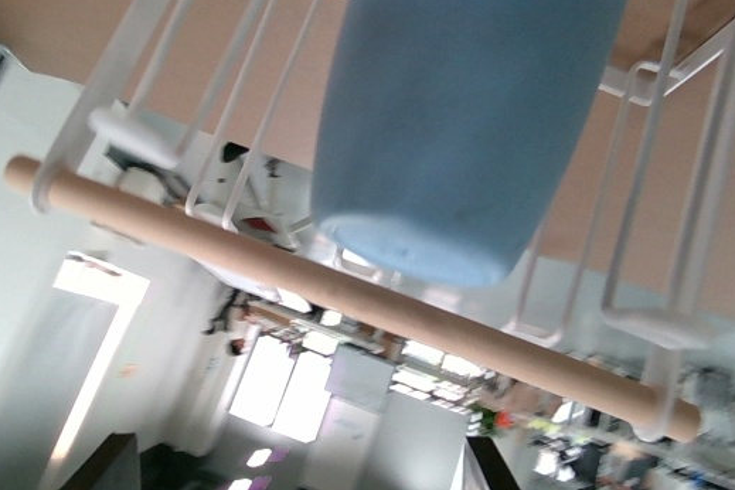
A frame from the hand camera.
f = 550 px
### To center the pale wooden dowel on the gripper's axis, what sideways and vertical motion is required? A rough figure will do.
Right: 0.03 metres, up: 0.04 metres

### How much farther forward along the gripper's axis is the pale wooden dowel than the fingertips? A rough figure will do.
0.02 metres

